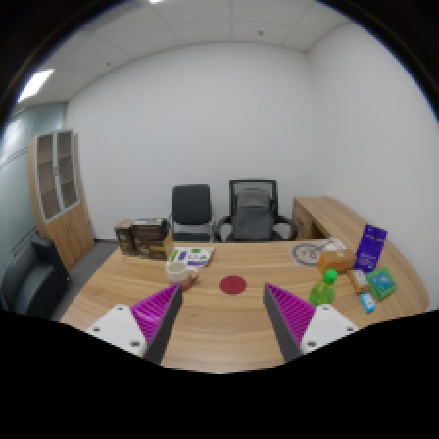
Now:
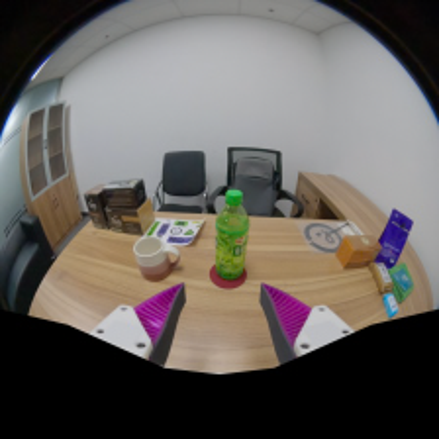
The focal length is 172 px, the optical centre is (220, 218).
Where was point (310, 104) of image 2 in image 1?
[302, 131]
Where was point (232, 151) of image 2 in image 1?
[233, 184]
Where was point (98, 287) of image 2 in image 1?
[136, 298]
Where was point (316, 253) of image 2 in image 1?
[301, 267]
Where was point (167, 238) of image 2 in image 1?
[187, 261]
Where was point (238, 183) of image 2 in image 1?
[240, 212]
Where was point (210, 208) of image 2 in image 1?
[217, 236]
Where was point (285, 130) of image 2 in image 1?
[280, 159]
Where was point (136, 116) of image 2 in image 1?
[144, 151]
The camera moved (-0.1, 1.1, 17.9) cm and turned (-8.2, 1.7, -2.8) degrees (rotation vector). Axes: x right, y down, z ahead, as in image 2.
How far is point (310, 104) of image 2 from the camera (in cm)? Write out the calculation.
Match in image 1: (302, 131)
Lens distortion: too large to triangulate
Estimated depth ≈ 118.2 cm
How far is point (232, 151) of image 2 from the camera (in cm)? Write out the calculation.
Match in image 1: (233, 184)
Lens distortion: small
Without the rotation = (233, 184) rotated by (8.2, -1.7, 2.8) degrees = (231, 158)
Parallax in y = 158 - 151 = 7 px, too small to triangulate
Estimated depth ≈ 122.3 cm
